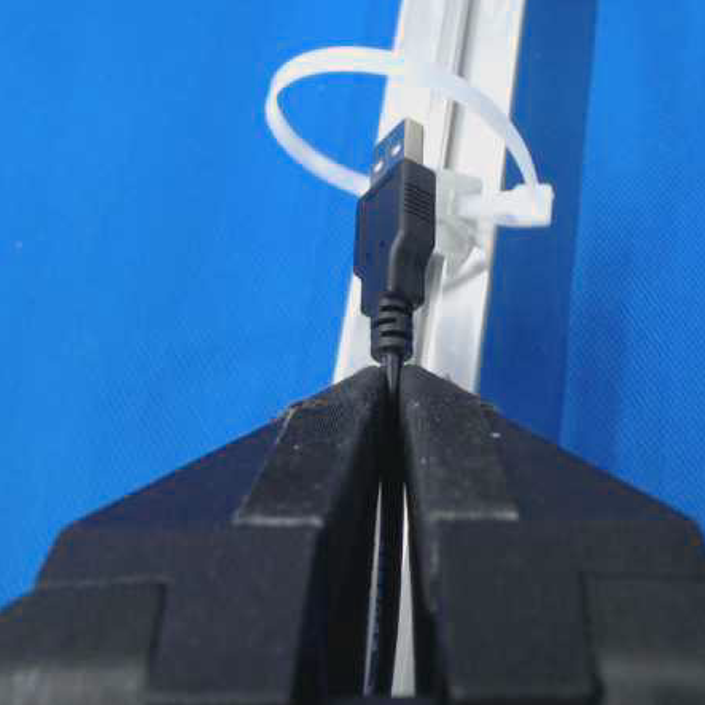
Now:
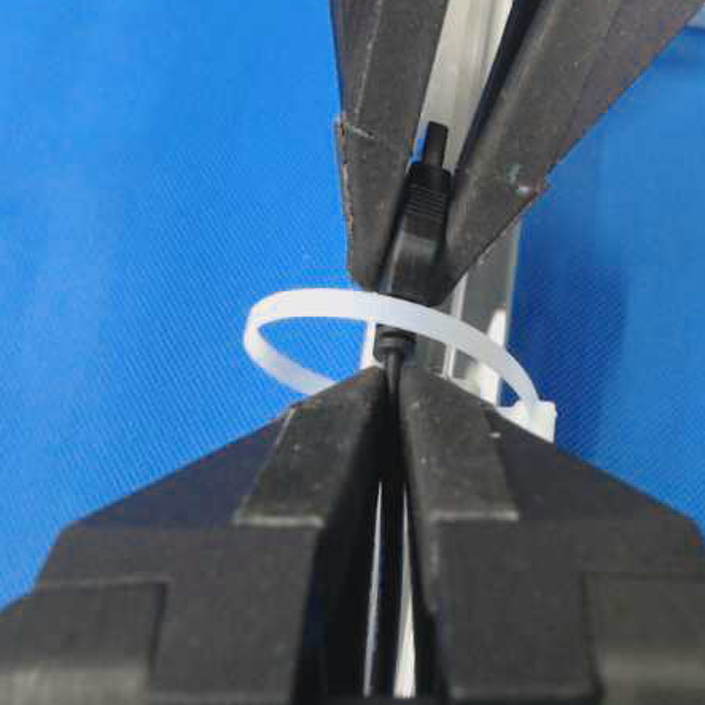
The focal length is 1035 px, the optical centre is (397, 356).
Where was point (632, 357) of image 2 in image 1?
[626, 178]
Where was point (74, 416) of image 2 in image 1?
[106, 229]
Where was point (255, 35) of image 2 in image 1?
out of view
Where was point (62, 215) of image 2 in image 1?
[90, 53]
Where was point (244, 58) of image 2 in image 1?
out of view
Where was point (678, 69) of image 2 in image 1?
out of view
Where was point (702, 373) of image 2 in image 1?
[692, 192]
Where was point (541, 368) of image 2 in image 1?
hidden
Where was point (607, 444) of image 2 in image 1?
[602, 255]
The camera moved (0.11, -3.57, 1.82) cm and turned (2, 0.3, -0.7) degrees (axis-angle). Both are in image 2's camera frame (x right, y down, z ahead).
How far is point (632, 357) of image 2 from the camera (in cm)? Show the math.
Same point in image 1: (626, 178)
Lens distortion: small
With the camera's turn undone = (626, 178) rotated by (-2, -0.3, 0.7) degrees = (621, 218)
Parallax in y = 218 − 357 = -139 px
Pixels from centre = 218 − 356 = -138 px
Depth = (focal length × move down − pixels from centre × move ahead) ÷ parallax = (1035 × (-3.57) − (-138) × 1.82) ÷ (-139) = (-3694.95 − (-251.16)) ÷ (-139) = -3443.79 ÷ (-139) = 24.8 cm
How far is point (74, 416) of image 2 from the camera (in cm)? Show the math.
Same point in image 1: (106, 229)
Lens distortion: small
With the camera's turn undone = (106, 229) rotated by (-2, -0.3, 0.7) degrees = (103, 262)
Parallax in y = 262 − 416 = -154 px
Pixels from centre = 262 − 356 = -94 px
Depth = (focal length × move down − pixels from centre × move ahead) ÷ parallax = (1035 × (-3.57) − (-94) × 1.82) ÷ (-154) = (-3694.95 − (-171.08)) ÷ (-154) = -3523.87 ÷ (-154) = 22.9 cm
